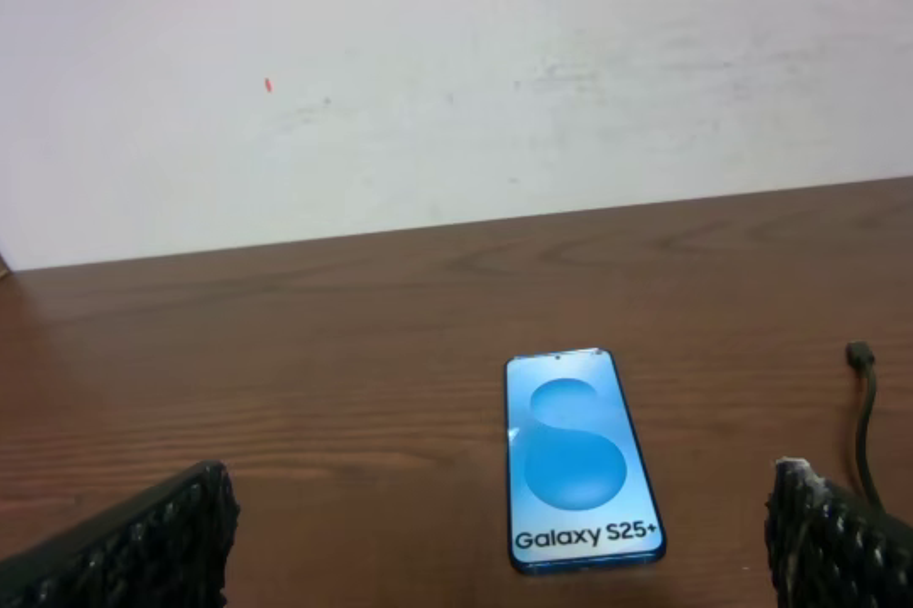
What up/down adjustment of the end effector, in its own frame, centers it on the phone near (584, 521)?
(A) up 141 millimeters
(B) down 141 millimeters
(B) down 141 millimeters
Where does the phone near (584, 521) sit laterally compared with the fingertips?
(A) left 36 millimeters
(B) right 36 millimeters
(B) right 36 millimeters
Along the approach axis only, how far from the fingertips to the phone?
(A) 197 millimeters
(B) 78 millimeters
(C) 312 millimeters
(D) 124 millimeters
(D) 124 millimeters
